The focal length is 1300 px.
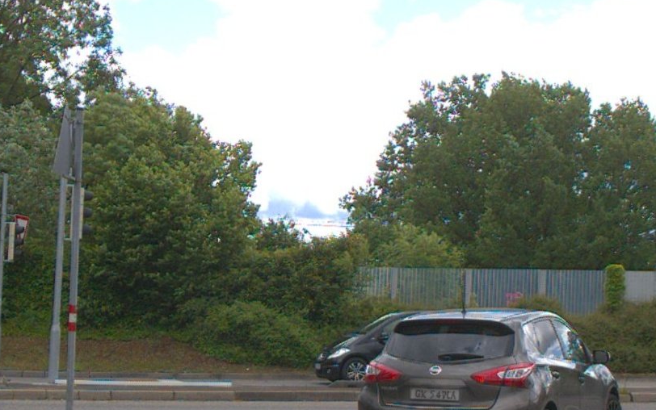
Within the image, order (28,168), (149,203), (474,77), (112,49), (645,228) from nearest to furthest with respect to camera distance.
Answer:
(149,203) → (28,168) → (112,49) → (645,228) → (474,77)

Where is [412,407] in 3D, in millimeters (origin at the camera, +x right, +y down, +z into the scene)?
(754, 1721, 11645)

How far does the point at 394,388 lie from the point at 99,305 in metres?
21.5

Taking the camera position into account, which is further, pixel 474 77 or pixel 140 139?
pixel 474 77

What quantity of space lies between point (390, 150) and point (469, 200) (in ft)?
32.7

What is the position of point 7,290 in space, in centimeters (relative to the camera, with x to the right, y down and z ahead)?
(-806, 205, 3226)

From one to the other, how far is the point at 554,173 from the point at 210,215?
25827 millimetres

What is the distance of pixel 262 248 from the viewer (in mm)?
34887

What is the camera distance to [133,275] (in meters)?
32.5

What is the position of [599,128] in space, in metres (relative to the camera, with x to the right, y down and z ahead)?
(11.81, -3.15, 58.58)

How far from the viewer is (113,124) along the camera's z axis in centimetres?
3303

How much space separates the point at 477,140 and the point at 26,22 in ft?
79.1

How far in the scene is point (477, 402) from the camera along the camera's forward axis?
11.5 metres

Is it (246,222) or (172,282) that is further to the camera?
(246,222)

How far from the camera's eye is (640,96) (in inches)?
2614

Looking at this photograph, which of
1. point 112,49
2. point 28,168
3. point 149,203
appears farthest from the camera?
point 112,49

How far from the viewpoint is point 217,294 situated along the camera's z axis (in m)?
32.3

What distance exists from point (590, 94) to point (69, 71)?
97.7 feet

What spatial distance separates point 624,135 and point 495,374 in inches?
1857

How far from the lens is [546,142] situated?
55075 millimetres

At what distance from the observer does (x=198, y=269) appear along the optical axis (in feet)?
106

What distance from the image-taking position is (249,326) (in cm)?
3150

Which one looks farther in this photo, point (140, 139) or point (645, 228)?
point (645, 228)
